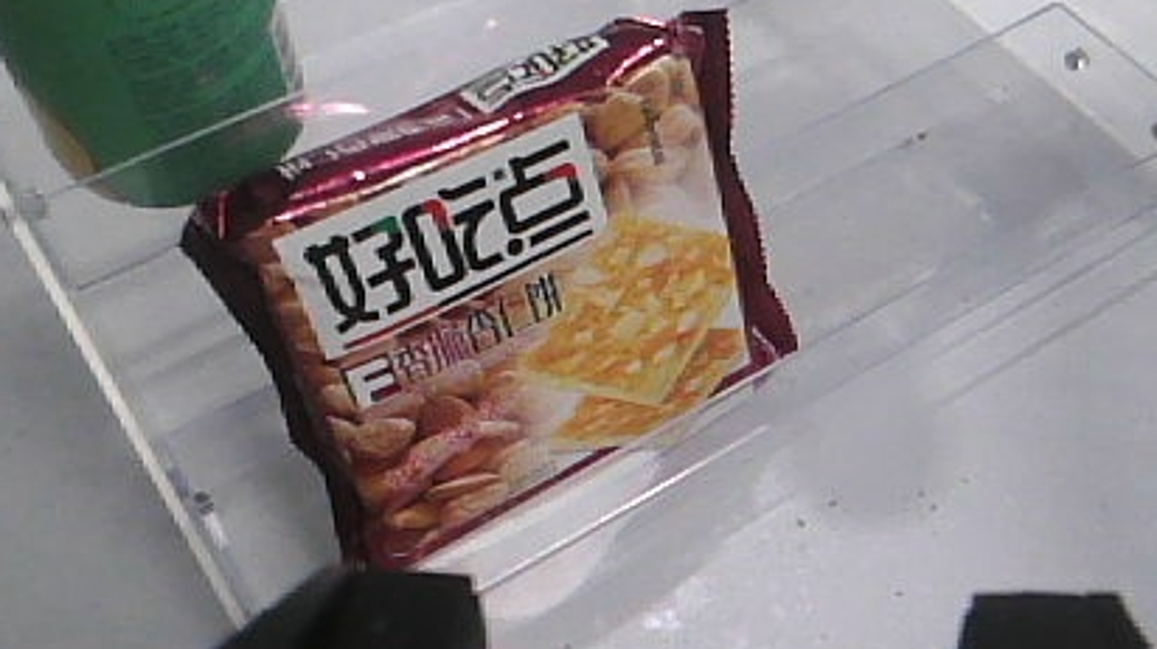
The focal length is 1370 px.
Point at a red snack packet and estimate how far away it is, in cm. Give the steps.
Pixel: (509, 279)
Edge pixels: (281, 397), (731, 160)
Size in pixels = √((731 - 281)² + (397 - 160)²) = 509 px
True size ≈ 13.4 cm
Distance from the camera = focal length × true size / size in pixels = 1370 × 13.4 / 509 = 36.1 cm
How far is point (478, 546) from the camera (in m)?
0.400
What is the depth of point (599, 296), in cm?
37.3
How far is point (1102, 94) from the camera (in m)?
0.528
